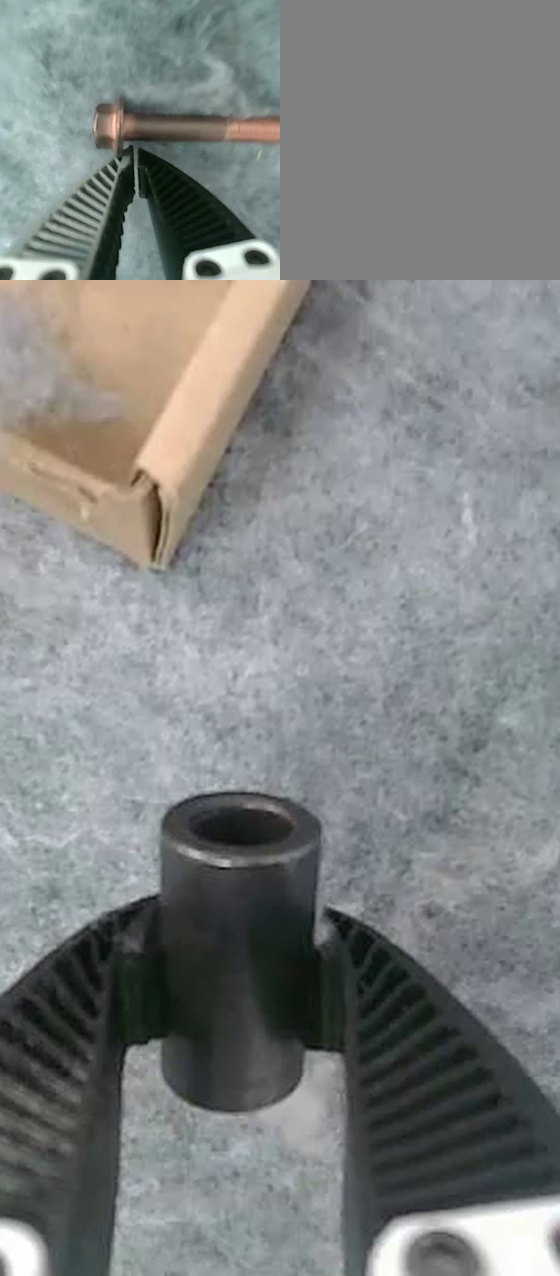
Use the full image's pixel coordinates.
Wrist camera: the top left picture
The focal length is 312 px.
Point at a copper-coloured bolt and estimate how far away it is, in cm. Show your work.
Pixel: (188, 128)
Edge pixels: (94, 127), (274, 116)
Size in pixels = sqrt((274 - 94)**2 + (127 - 116)**2) = 180 px
Physical size ~ 6.7 cm
Depth = focal length * physical size / size in pixels = 312 * 6.7 / 180 = 11.6 cm
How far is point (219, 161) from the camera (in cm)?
12.7
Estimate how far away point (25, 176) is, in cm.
12.4
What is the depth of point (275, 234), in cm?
14.1
